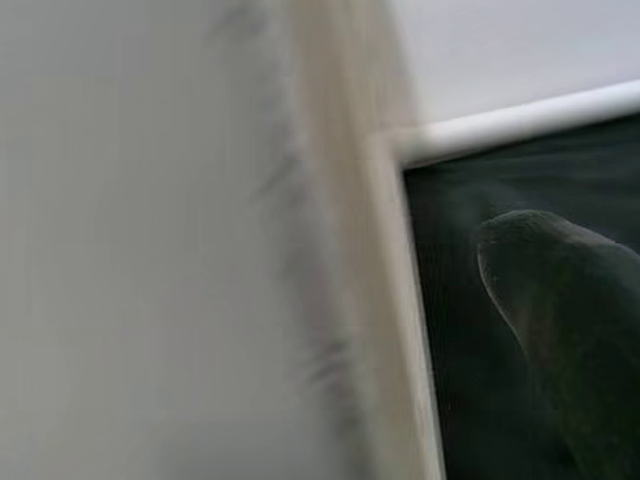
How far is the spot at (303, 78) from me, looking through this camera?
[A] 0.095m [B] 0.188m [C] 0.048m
A
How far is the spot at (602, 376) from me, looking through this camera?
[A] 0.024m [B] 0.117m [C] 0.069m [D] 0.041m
C
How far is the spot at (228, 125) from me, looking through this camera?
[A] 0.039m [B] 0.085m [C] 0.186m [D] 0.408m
B
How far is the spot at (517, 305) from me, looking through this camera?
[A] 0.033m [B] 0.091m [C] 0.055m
B
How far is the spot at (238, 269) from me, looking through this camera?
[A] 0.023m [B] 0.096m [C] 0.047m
B
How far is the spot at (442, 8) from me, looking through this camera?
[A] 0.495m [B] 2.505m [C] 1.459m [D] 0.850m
A
